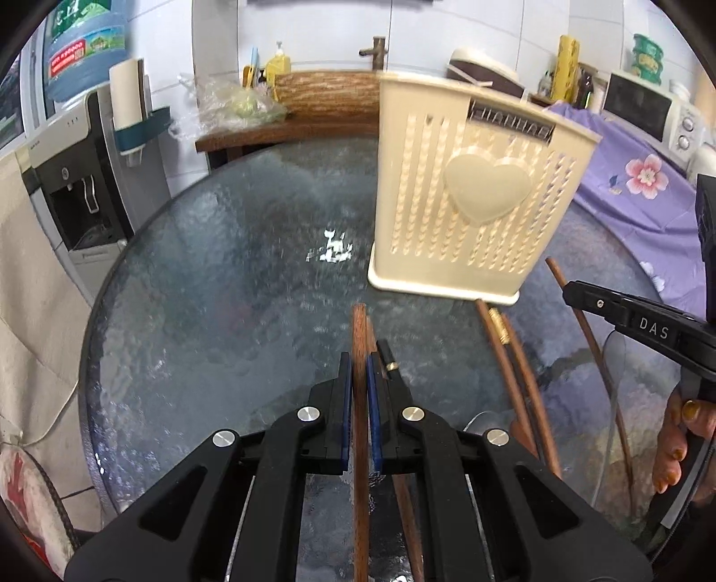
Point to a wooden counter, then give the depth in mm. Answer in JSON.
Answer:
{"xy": [322, 103], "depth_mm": 601}

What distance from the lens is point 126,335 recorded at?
6.76 inches

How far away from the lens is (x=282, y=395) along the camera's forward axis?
156 millimetres

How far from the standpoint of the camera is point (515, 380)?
15.9 cm

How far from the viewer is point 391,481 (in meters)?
0.12

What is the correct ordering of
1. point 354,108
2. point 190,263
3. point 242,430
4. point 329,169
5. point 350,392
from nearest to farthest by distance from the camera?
1. point 350,392
2. point 242,430
3. point 190,263
4. point 329,169
5. point 354,108

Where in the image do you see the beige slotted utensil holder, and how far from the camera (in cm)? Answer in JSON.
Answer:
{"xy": [474, 192], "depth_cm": 14.9}

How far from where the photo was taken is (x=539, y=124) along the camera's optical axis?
10.8 cm

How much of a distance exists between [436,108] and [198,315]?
0.712 ft

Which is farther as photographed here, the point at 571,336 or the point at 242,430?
the point at 571,336

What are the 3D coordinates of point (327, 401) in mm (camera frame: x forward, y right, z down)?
(87, -10, 38)

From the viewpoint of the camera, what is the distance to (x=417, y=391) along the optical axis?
16.2cm

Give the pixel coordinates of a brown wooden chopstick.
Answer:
(359,331)

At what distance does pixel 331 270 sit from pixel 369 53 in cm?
92.4

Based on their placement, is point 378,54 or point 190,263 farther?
point 378,54

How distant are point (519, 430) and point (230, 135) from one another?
802 mm

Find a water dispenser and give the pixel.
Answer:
[85,178]

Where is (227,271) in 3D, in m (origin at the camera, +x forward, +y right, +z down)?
(0.229, -0.118, -0.015)

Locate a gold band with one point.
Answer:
(391,366)

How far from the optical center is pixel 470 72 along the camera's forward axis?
66.9cm

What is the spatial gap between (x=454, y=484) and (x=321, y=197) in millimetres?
327

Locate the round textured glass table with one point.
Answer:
(223, 268)

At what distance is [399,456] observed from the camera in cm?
6.5
